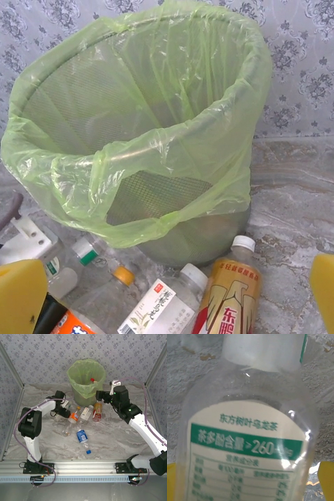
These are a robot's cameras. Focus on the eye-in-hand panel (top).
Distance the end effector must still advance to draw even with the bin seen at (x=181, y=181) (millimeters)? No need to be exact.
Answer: 120 mm.
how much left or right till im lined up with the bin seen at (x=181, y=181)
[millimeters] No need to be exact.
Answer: Right by 4 mm.
